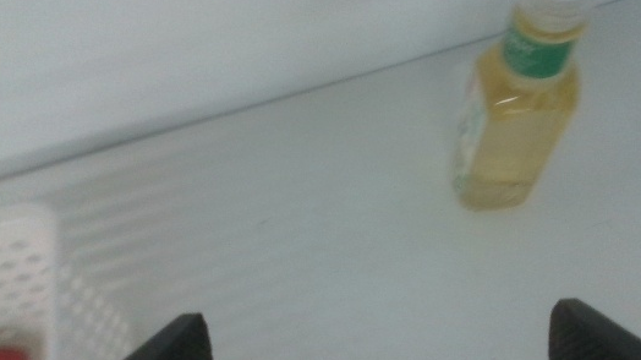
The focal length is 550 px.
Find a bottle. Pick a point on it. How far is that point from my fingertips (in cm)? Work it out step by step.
Where the fingertips would meet: at (386, 349), depth ≈ 11.9 cm
Bottle: at (524, 86), depth ≈ 31.9 cm
Ahead = object depth − fingertip depth = 31.9 − 11.9 = 20.0 cm
Right of the fingertips ≈ 8.6 cm
Down from the fingertips ≈ -9.9 cm
Straight-line distance = √(ahead² + right² + down²) = √(20.0² + 8.6² + (-9.9)²) = 23.9 cm
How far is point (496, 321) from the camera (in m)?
0.410
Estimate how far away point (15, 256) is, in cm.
33.0
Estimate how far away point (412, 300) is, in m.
0.421
